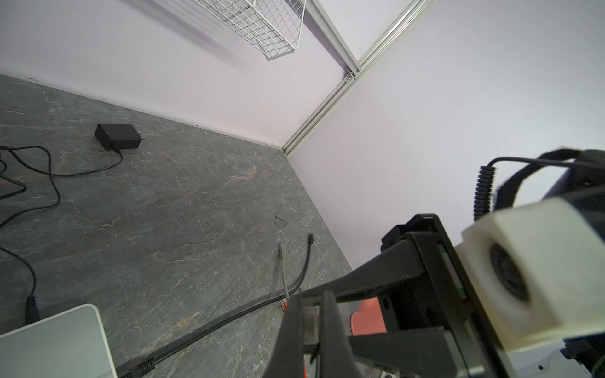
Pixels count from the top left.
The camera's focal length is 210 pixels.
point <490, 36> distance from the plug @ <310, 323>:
86.2 centimeters
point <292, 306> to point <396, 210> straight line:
71.3 centimeters
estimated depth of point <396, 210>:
72.4 centimeters
